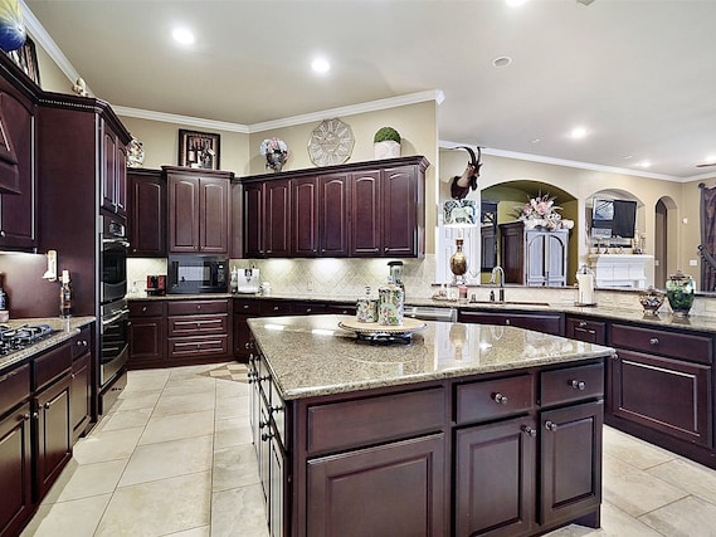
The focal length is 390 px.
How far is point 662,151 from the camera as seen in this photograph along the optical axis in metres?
6.61

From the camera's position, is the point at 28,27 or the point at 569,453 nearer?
the point at 569,453

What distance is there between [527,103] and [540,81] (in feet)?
1.93

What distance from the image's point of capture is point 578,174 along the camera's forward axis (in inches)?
291

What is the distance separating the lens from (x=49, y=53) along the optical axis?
11.8ft

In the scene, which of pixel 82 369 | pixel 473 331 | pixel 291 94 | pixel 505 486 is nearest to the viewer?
pixel 505 486

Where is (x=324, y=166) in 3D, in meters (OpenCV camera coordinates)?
(-0.43, -1.31, 4.99)

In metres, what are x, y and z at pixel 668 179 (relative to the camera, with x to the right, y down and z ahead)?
(6.85, -1.97, 8.42)

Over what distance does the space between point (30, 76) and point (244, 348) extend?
3470 millimetres

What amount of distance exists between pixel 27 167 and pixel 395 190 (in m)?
3.25

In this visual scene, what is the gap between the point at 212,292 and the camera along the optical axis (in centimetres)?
548

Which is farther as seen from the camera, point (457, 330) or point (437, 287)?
point (437, 287)

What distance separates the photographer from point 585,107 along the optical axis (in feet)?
15.8

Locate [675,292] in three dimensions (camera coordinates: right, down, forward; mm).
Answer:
(2497, 188, 3009)

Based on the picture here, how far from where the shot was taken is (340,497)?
132 centimetres

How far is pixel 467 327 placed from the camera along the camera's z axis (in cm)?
252

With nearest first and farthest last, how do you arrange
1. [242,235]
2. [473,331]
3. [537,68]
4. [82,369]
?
1. [473,331]
2. [82,369]
3. [537,68]
4. [242,235]

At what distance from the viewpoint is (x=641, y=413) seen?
288 centimetres

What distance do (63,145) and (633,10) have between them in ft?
14.7

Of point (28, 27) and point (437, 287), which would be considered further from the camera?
point (437, 287)

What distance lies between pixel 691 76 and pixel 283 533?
5.43m

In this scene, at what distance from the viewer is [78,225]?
3.01 m

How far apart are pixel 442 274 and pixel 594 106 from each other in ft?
9.60
